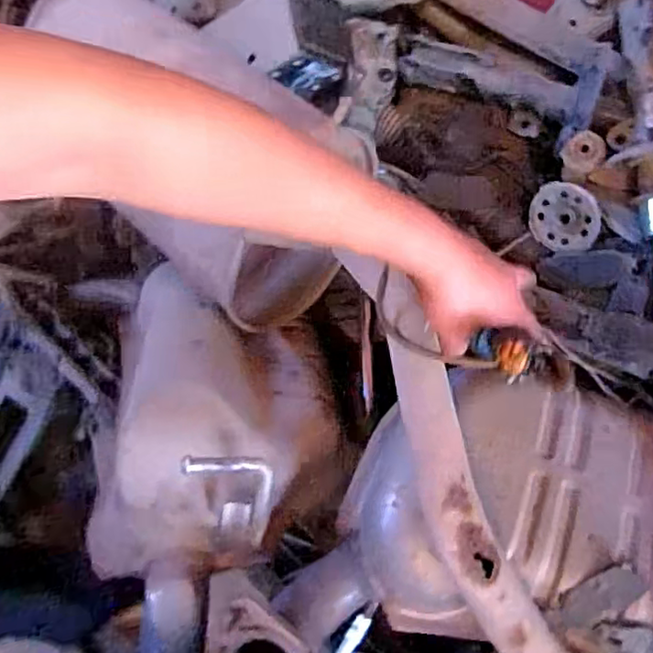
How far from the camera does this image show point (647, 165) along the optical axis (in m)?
0.68

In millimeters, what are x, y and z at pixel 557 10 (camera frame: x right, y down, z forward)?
(362, -496, 844)

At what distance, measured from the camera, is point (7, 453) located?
115.4 cm

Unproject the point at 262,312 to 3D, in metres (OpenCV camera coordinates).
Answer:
(-0.068, -0.019, 0.726)

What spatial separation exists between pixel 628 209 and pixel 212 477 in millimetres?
626

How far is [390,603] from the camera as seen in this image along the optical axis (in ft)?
1.79

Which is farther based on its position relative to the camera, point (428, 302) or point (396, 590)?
point (396, 590)

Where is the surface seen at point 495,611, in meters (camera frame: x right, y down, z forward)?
(0.132, 0.214, 0.458)

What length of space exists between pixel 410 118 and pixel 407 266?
57.0 centimetres

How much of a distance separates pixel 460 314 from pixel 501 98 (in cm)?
55.7

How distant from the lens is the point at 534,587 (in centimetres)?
49.6

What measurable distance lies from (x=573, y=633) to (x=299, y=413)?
335 millimetres

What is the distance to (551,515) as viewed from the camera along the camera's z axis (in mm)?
516

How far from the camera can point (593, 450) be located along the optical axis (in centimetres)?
54.0

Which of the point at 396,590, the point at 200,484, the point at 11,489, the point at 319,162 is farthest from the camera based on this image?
the point at 11,489

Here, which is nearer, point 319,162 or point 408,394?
point 319,162

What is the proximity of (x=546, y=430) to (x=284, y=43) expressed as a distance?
0.59 metres

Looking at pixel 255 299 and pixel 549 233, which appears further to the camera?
pixel 549 233

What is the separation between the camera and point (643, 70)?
28.33 inches

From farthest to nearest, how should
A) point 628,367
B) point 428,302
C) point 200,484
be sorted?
1. point 628,367
2. point 200,484
3. point 428,302

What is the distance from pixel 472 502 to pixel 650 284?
16.75 inches

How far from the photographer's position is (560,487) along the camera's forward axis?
523 millimetres

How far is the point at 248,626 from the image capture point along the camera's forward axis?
0.51 metres
